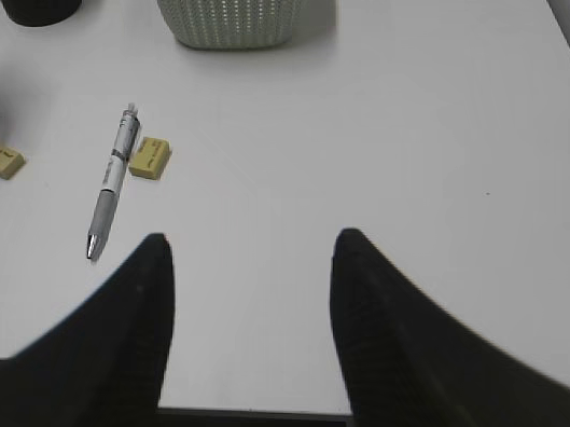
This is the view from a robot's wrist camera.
Query: How far should you strafe to line up with the grey pen at column 129, row 126? Measure in m. Roughly is fine. Number only. Use signs: + is right.
Result: -0.10
Query: pointing line of jaws within 0.01 meters of the basket at column 208, row 8
Result: No
Query: From the fingertips, how far forward (along the gripper axis) is the basket at column 208, row 8? Measure in m. Roughly is fine. Number only.
Result: 0.36
Query: the eraser at column 0, row 160 less than 0.2 meters from the end effector fingertips
Result: No
